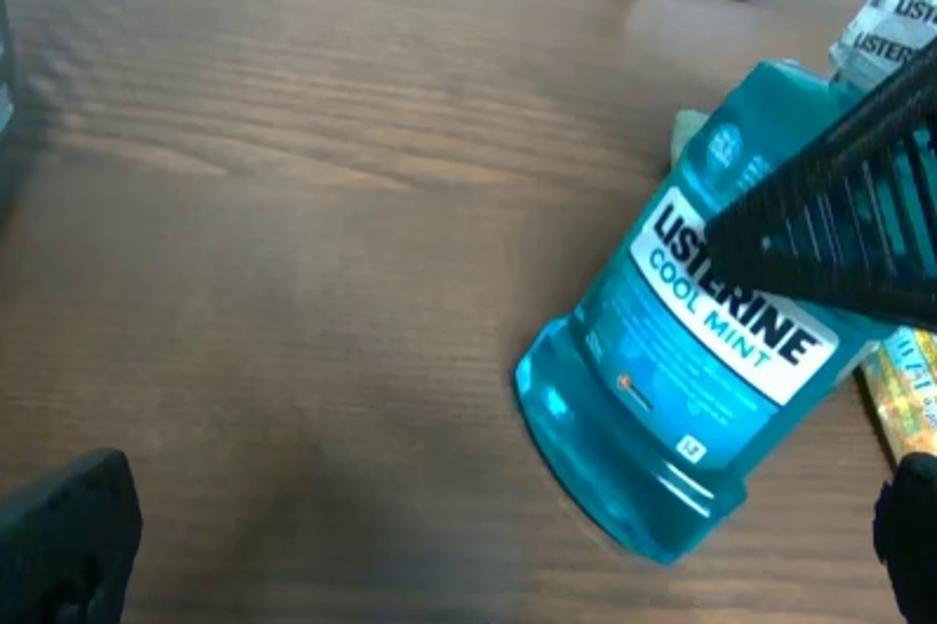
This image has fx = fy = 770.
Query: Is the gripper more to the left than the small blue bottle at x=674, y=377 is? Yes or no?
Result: Yes.
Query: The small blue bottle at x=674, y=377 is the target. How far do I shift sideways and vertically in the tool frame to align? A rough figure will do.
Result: Right by 0.05 m, down by 0.05 m.
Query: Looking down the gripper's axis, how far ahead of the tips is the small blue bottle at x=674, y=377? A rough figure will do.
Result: 0.09 m.
